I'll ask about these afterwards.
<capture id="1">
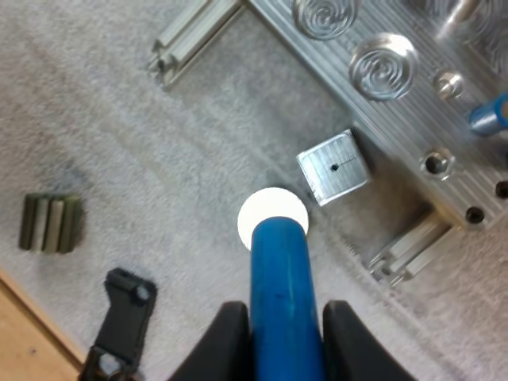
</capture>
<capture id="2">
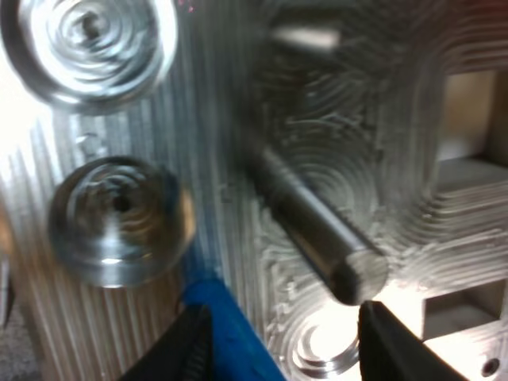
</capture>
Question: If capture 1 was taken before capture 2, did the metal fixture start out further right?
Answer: Yes

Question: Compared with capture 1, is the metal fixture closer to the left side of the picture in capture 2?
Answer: Yes

